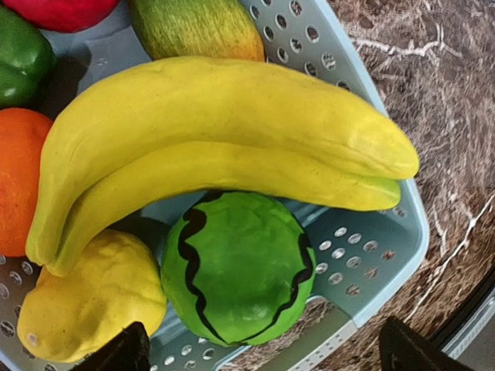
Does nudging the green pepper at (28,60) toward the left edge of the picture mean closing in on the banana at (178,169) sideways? no
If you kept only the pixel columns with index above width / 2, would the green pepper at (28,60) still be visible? no
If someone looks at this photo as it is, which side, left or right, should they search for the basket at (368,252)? right
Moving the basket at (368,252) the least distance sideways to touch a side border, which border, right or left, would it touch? right
